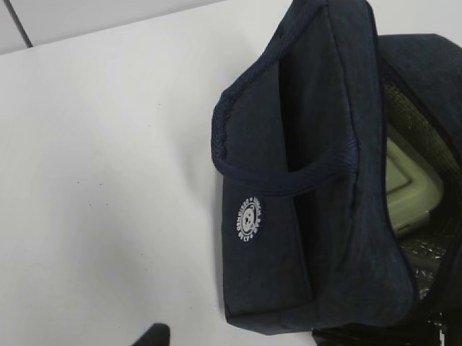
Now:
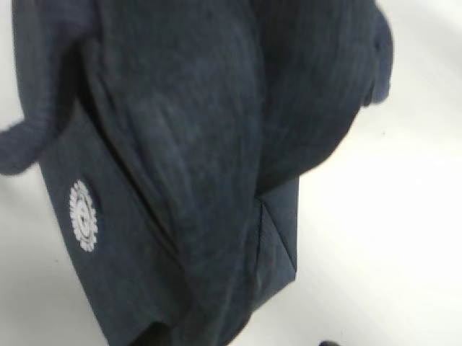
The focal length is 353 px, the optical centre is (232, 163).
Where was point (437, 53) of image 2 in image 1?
out of view
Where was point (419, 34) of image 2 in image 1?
out of view
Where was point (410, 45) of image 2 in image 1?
out of view
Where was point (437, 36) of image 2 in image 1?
out of view
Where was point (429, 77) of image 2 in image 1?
out of view
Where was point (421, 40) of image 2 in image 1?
out of view
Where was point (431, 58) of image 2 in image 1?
out of view
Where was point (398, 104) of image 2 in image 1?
out of view
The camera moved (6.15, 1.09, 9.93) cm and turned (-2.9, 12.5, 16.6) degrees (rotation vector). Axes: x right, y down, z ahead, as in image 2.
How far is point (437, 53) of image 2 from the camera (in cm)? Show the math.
Match in image 1: out of view, so can't triangulate
Depth by eye: about 33.0 cm
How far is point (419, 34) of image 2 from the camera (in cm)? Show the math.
Match in image 1: out of view, so can't triangulate
Depth by eye: about 33.5 cm
